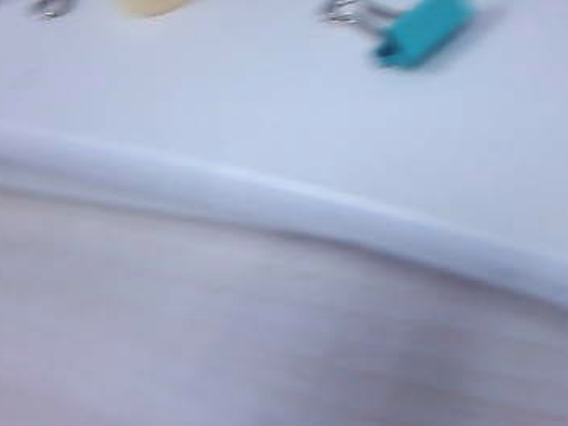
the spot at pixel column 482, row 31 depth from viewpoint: 19.8 centimetres
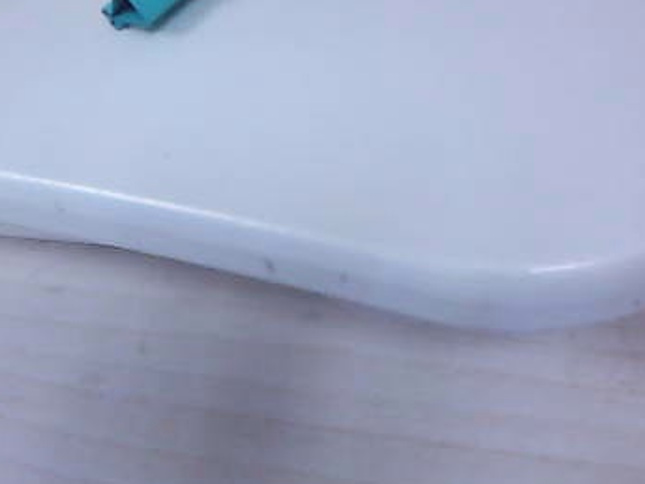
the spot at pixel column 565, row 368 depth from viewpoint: 19.4 centimetres
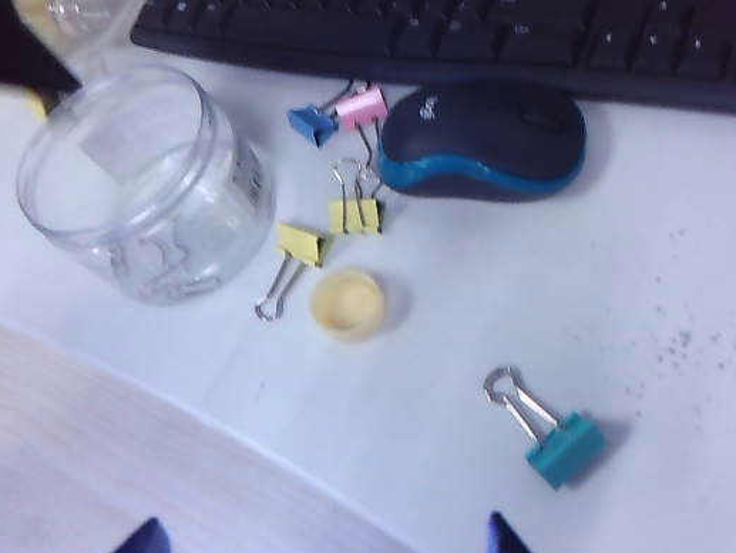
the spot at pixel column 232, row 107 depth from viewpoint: 39.1 centimetres
